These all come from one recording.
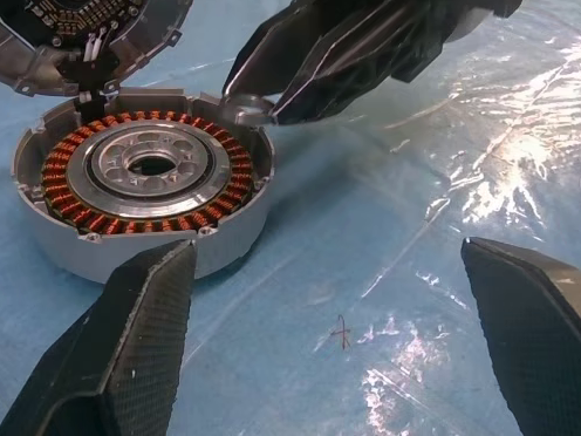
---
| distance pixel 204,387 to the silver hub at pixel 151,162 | 8.5 cm |
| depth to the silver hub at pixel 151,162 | 17.6 cm |
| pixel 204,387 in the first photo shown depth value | 14.6 cm |
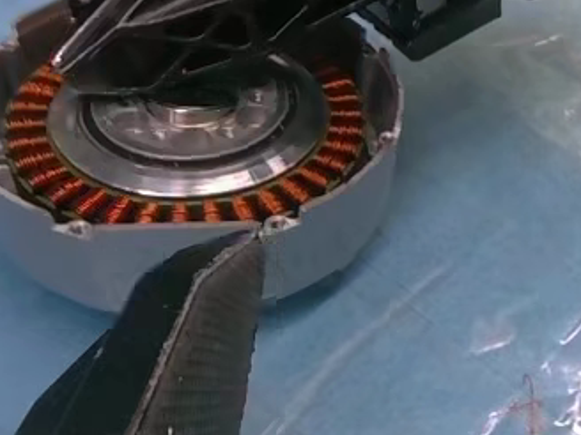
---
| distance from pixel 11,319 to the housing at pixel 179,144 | 5.2 cm |
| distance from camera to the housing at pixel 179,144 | 14.7 cm |
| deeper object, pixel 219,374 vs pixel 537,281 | pixel 537,281 |
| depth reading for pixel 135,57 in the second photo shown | 14.6 cm |
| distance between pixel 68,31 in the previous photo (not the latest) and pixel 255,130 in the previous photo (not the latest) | 7.8 cm |
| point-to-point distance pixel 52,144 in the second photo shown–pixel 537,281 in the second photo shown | 11.4 cm |
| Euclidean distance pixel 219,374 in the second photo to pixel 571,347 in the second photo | 10.2 cm |
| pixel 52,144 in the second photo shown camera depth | 14.9 cm |
